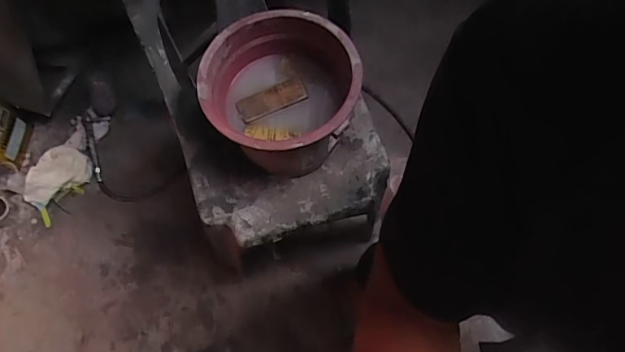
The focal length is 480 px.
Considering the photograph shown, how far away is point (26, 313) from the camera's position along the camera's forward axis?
4.318ft

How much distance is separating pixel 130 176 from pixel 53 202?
0.233m

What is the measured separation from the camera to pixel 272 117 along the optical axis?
36.36 inches

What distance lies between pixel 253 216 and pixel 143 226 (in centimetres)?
60.1

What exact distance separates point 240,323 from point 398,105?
87.8cm

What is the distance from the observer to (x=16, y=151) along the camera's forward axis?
1454mm

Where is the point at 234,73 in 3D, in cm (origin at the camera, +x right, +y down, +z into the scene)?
(-15.6, -20.4, 94.0)

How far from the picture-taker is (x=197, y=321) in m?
1.333

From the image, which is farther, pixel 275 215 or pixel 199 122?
pixel 199 122

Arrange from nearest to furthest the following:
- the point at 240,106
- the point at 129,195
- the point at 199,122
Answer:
the point at 240,106 → the point at 199,122 → the point at 129,195

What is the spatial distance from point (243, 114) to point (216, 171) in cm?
14.1

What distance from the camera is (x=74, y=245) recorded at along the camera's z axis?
1398mm

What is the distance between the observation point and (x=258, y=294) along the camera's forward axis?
52.03 inches

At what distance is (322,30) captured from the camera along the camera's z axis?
885mm

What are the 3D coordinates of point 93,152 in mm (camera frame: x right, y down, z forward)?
(-679, -73, 1441)

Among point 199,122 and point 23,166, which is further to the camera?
point 23,166

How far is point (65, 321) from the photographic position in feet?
4.300

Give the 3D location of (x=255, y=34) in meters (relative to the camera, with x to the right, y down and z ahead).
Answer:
(-0.112, -0.277, 0.923)

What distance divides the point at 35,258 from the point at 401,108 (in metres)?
1.257

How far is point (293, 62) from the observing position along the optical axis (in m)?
0.932

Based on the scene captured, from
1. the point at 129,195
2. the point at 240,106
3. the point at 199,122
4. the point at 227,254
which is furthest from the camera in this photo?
the point at 129,195

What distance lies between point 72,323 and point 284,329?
592 mm

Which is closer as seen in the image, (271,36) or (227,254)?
(271,36)
